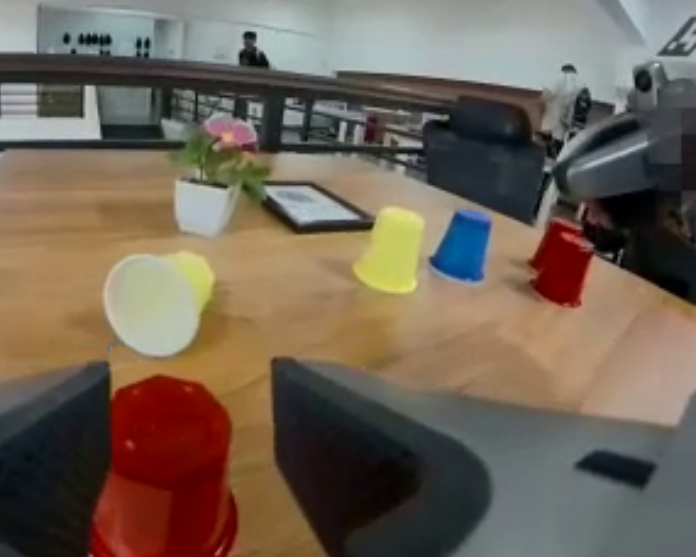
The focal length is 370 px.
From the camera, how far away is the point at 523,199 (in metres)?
1.48

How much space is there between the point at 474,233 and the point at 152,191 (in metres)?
0.46

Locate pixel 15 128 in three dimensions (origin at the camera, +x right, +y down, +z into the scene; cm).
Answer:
(-441.0, -193.0, 331.6)

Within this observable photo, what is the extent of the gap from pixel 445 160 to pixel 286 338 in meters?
1.34

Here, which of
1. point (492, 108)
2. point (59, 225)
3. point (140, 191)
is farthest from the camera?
point (492, 108)

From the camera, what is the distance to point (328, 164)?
972 millimetres

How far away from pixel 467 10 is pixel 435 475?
18.937 ft

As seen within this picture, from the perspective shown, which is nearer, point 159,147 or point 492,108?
point 159,147

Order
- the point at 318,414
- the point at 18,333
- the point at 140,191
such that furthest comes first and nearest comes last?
the point at 140,191
the point at 18,333
the point at 318,414

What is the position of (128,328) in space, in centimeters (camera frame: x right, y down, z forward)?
(-14.8, 4.2, 23.1)

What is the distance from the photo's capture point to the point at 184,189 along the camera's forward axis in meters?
0.38

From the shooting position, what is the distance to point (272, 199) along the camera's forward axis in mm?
570

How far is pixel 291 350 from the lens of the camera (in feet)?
0.97

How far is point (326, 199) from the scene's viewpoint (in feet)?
2.13

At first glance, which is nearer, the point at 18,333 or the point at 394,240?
the point at 18,333

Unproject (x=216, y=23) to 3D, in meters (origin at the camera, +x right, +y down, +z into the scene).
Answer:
(-1.768, -3.941, 4.575)

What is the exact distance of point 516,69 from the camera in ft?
14.22

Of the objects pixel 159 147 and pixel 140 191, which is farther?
pixel 159 147

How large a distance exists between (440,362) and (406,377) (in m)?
0.04

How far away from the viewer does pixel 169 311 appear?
0.23 meters

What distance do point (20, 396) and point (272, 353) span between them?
23.3 centimetres

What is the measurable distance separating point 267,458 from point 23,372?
0.532 feet

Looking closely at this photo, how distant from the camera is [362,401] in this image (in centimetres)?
7.7
